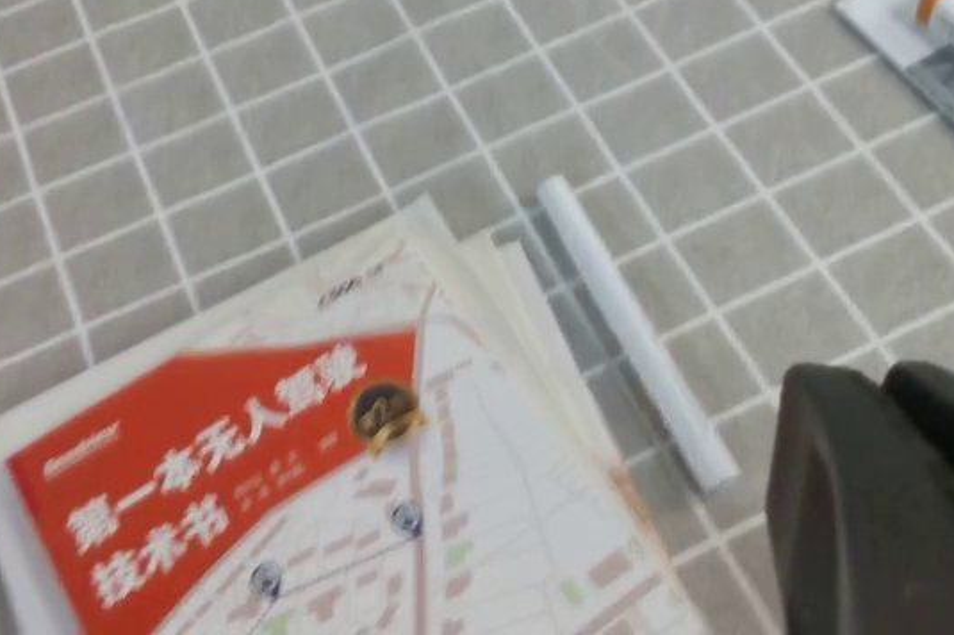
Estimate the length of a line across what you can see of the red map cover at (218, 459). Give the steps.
True size ≈ 14.8 cm
Opposite edges: (54, 561), (415, 337)
Size in the image = √((415 - 54)² + (561 - 337)²) = 425 px
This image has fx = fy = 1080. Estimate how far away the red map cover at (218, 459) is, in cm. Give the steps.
Distance from the camera = focal length · true size / size in the image = 1080 · 14.8 / 425 = 37.6 cm
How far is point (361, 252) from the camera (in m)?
0.426
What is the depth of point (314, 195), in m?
0.483
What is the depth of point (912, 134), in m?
0.462
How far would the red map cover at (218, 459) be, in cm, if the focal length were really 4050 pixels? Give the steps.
Distance from the camera = focal length · true size / size in the image = 4050 · 14.8 / 425 = 141.0 cm
